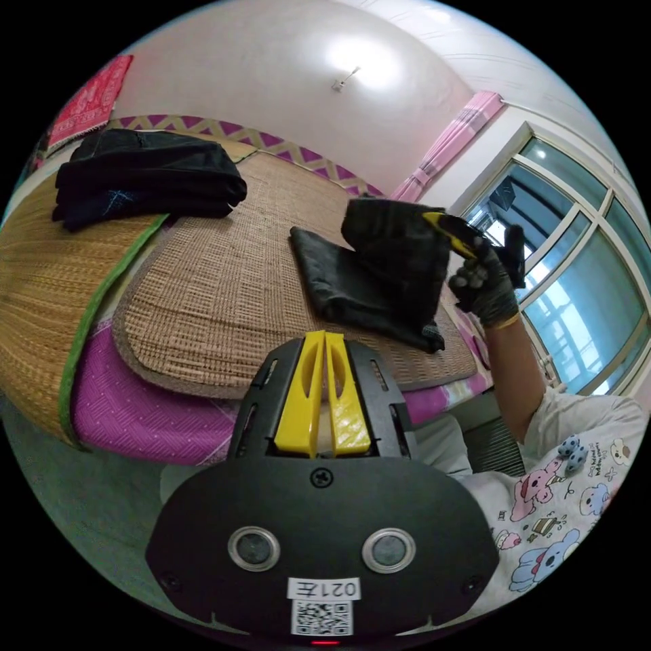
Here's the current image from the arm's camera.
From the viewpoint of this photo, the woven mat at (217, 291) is 20.6 cm away.
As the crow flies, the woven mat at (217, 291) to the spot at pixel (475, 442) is 147.7 cm.
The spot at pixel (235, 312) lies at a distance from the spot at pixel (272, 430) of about 17.5 cm.
